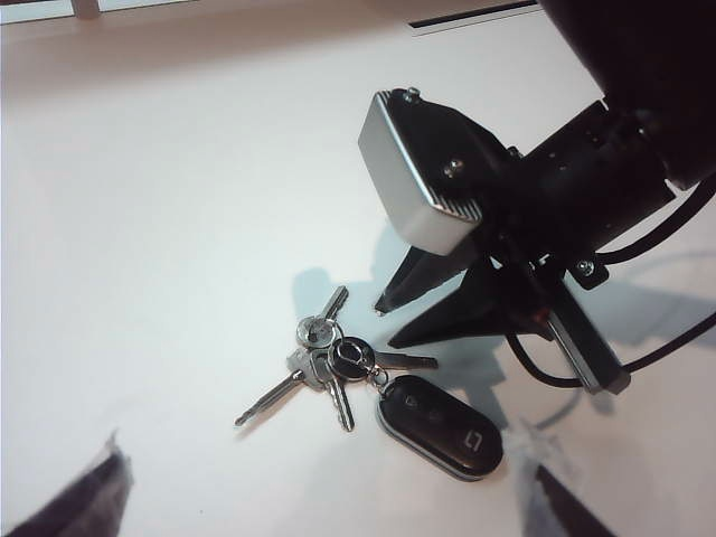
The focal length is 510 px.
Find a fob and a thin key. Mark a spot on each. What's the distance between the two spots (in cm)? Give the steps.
Fob: at (418, 413), depth ≈ 26.9 cm
Thin key: at (333, 385), depth ≈ 28.2 cm
Offset across the image ≈ 4.7 cm
Depth offset = 28.2 - 26.9 = 1.3 cm
Straight-line distance = √(offset across the image² + depth offset²) = √(4.7² + 1.3²) = 4.9 cm
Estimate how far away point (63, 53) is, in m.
0.454
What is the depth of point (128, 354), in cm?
27.8
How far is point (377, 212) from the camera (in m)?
0.387
